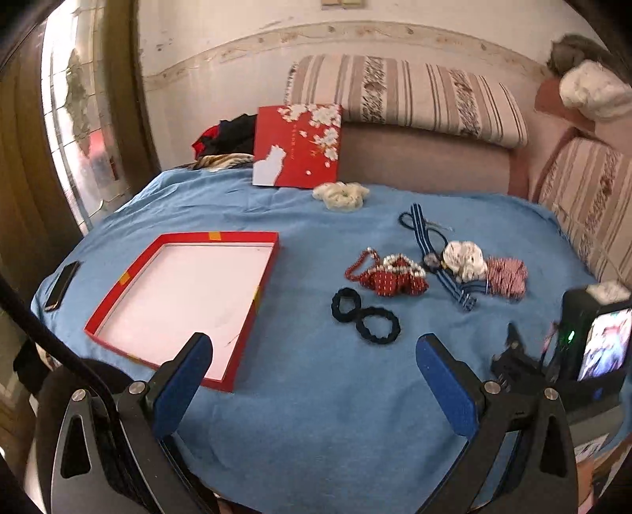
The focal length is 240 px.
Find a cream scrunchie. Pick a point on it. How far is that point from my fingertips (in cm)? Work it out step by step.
Where the fingertips would meet: pixel (313, 327), depth ≈ 13.1 cm
Cream scrunchie: pixel (343, 197), depth ≈ 52.2 cm
Ahead = object depth − fingertip depth = 52.2 − 13.1 = 39.1 cm
Right of the fingertips ≈ 6.5 cm
Down from the fingertips ≈ -18.4 cm
Straight-line distance = √(ahead² + right² + down²) = √(39.1² + 6.5² + (-18.4)²) = 43.7 cm
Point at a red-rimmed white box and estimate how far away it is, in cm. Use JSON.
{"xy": [192, 282], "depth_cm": 34.7}
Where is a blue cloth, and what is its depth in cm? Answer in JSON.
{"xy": [330, 422], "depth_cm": 19.7}
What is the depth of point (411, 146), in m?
0.589
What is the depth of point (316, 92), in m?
0.567
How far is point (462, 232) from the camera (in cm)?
43.9
